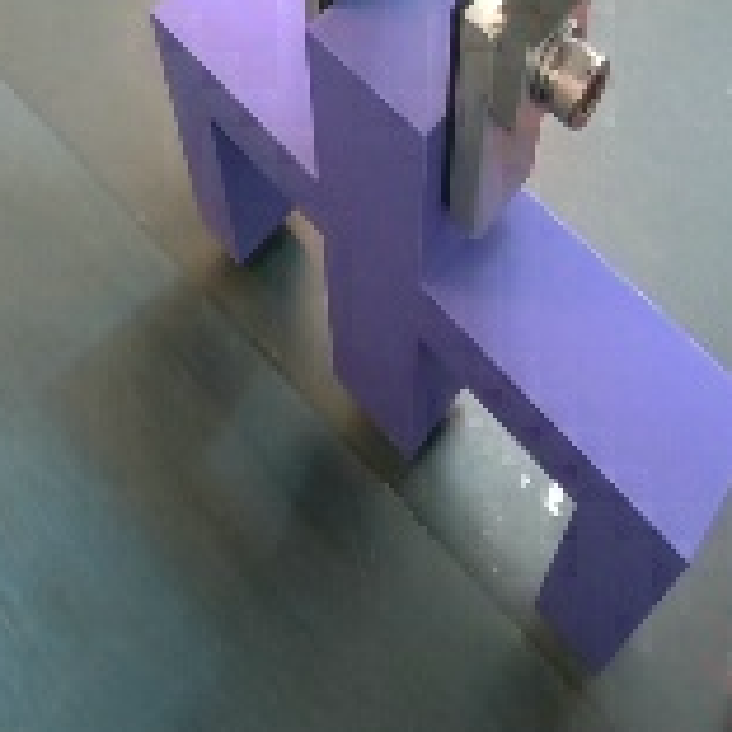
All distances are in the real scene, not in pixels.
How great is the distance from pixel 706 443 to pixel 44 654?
172mm

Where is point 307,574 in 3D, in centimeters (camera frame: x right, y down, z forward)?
(-1.7, 4.4, 21.3)

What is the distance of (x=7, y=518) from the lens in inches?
8.56

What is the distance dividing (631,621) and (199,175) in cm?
15.5

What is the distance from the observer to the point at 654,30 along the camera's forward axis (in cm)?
28.6

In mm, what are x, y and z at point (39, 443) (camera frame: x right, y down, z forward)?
(-99, 17, 225)

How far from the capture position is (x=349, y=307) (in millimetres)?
192

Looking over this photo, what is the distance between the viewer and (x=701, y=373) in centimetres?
14.7

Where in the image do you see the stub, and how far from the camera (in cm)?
[429, 35], 13.5 cm

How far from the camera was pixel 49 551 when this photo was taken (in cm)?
21.4

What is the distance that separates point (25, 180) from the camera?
0.258 meters

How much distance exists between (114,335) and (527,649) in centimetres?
14.5

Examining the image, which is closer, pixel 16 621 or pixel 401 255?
pixel 401 255

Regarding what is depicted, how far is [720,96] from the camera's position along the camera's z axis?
10.80 inches

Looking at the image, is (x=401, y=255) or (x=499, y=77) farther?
(x=401, y=255)

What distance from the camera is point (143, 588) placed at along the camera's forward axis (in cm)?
21.1

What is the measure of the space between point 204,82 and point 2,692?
0.437 feet
